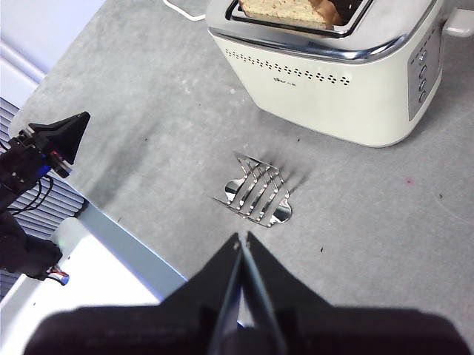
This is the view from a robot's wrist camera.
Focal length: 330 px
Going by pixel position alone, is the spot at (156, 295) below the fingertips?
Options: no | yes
yes
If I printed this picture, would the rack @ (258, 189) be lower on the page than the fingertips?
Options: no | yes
no
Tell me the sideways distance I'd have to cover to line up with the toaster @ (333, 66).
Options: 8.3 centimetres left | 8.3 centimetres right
8.3 centimetres right
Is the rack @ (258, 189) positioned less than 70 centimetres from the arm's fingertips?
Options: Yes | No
Yes
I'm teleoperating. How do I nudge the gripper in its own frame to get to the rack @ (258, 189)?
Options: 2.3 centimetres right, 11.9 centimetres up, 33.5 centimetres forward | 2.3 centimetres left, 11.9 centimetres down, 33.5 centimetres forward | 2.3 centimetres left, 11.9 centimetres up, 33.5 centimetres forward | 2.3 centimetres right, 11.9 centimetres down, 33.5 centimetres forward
2.3 centimetres right, 11.9 centimetres down, 33.5 centimetres forward
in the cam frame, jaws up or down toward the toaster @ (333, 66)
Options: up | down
up
